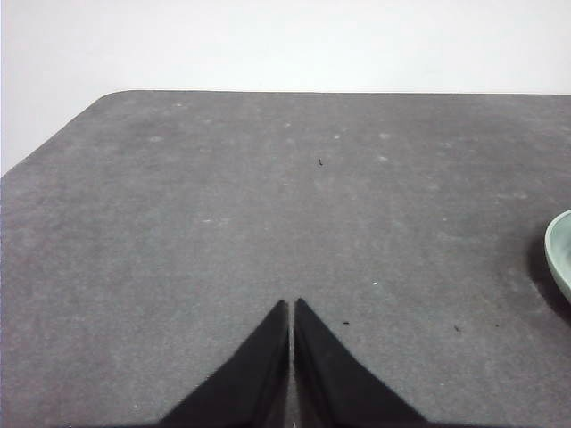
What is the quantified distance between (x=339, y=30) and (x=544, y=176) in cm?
37.6

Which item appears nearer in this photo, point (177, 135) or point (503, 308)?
point (503, 308)

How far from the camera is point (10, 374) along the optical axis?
232mm

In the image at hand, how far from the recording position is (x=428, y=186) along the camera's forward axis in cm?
42.9

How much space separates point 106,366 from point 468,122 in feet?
1.825

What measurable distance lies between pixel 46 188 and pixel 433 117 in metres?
0.513

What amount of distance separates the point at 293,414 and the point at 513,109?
61.9 centimetres

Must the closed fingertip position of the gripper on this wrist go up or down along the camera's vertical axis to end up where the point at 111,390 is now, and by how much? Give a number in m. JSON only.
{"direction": "down", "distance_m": 0.068}

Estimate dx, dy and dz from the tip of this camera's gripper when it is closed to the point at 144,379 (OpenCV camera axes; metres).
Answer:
(-0.085, 0.064, 0.109)

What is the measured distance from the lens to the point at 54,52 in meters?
0.649

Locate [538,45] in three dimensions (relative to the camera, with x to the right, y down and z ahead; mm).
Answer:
(403, -278, 665)

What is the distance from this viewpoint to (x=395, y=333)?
264mm

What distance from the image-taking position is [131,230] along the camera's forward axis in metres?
0.352

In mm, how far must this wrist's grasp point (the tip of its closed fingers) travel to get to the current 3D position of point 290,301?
164

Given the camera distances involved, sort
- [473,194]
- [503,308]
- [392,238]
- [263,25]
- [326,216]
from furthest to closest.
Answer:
1. [263,25]
2. [473,194]
3. [326,216]
4. [392,238]
5. [503,308]

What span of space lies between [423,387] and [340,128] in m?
0.397

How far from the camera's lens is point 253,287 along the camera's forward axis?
296 millimetres

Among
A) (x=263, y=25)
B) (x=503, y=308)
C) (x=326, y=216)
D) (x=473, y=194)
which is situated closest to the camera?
(x=503, y=308)

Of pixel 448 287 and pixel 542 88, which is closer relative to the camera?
pixel 448 287

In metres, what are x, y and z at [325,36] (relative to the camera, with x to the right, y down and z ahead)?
(0.053, -0.285, 0.649)

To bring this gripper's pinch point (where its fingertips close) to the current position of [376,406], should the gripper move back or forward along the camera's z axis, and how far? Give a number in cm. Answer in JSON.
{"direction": "back", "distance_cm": 5.3}

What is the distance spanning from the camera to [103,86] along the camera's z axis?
68.0cm

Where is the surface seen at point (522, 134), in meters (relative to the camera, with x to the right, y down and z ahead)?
(0.316, -0.110, 0.559)

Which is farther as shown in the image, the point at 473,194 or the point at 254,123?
the point at 254,123

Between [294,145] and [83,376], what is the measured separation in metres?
0.354

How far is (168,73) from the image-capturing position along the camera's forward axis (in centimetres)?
67.3

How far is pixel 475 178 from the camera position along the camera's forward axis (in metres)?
0.446
